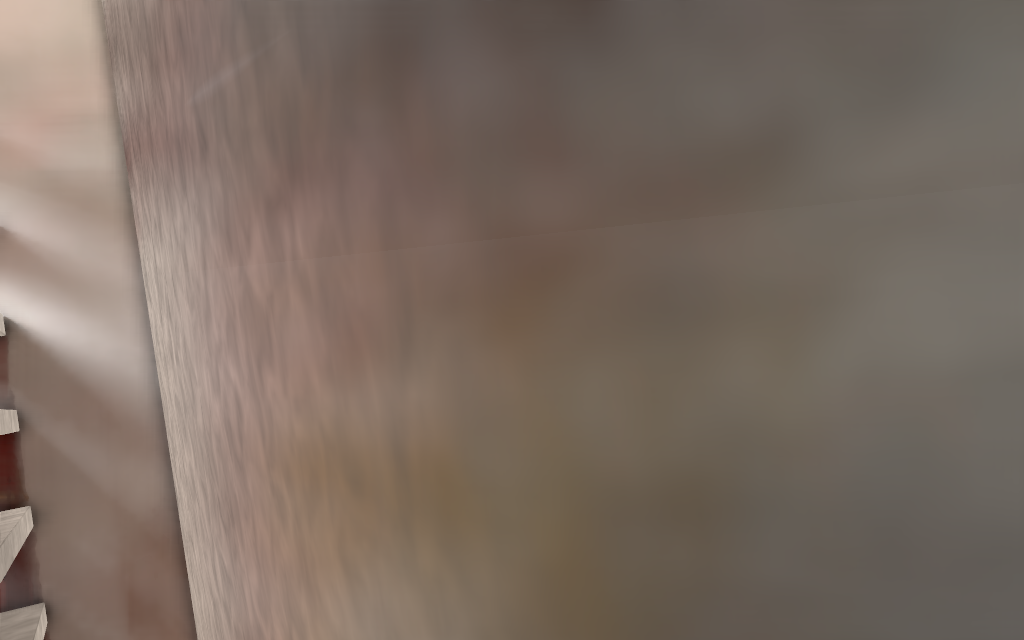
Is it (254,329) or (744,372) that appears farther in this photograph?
(254,329)

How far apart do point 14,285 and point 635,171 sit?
1.731 metres

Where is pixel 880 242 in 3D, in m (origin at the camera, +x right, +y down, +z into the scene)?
(0.059, -0.012, 0.138)

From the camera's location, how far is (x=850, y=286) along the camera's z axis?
0.475 ft

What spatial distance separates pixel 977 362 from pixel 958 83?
4.0 cm

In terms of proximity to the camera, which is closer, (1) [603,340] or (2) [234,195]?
(1) [603,340]

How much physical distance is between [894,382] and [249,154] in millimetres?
525

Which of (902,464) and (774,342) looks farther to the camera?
(774,342)

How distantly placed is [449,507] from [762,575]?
175 millimetres

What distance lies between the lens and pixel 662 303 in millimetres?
192

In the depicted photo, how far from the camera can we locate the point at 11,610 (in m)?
1.577

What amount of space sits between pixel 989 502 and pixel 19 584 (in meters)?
1.814

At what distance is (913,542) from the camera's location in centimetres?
14.0

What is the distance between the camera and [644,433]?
0.674 feet

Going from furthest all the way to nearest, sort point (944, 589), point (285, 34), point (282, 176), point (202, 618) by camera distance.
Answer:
1. point (202, 618)
2. point (282, 176)
3. point (285, 34)
4. point (944, 589)

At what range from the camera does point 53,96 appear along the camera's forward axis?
1.691 metres

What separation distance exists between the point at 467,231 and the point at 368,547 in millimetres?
228

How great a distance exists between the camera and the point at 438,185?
0.979 ft

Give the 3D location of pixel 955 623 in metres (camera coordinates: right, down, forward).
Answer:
(0.069, 0.047, 0.135)

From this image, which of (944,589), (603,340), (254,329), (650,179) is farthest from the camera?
(254,329)

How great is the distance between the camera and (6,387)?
1.609 metres

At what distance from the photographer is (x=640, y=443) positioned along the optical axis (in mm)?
207

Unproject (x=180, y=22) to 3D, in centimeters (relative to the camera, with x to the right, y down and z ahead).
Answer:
(-30.6, -27.5, 79.9)
